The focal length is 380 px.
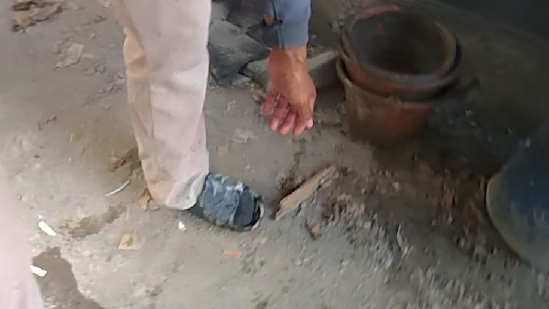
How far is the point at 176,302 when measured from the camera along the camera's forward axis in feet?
2.530

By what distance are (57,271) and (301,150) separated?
0.628m

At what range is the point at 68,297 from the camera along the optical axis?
0.783m

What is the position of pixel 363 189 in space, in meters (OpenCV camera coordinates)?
(0.223, 0.087, 0.947)

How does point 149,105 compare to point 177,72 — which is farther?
point 149,105

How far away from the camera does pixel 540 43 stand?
2.596 feet

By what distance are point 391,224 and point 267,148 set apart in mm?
381

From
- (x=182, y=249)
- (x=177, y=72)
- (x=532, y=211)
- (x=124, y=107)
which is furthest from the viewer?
(x=124, y=107)

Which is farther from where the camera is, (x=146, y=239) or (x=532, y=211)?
(x=146, y=239)

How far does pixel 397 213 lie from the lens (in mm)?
907

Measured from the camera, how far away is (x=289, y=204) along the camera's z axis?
35.21 inches

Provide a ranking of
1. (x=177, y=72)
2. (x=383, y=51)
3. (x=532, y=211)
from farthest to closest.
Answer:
1. (x=383, y=51)
2. (x=532, y=211)
3. (x=177, y=72)

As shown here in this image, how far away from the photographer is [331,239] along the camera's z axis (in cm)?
86.3

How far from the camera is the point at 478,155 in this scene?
1.017 m

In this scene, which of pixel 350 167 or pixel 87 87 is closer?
pixel 350 167

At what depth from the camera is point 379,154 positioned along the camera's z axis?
1013 mm

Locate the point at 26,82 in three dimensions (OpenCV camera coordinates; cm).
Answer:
(-77.9, -22.6, 122.4)

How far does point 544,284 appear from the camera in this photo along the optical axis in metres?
0.784

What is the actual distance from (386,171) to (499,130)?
0.333m

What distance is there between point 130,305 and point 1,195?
0.351m

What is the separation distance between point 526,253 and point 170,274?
2.463 feet

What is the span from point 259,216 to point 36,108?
30.22 inches

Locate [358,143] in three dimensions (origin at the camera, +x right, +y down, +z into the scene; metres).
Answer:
(0.234, -0.032, 1.049)
